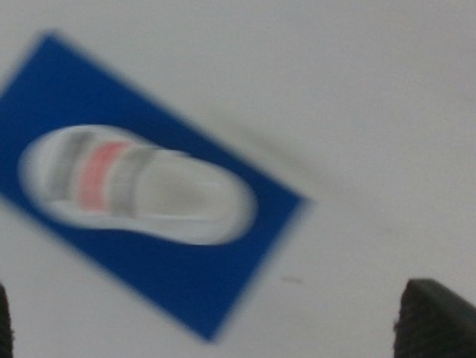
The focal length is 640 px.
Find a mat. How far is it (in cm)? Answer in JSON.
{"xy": [31, 95], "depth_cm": 39.8}
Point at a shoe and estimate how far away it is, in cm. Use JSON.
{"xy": [136, 186], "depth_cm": 35.8}
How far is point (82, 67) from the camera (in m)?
0.401
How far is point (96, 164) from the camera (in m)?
0.361
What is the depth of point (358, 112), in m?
0.390
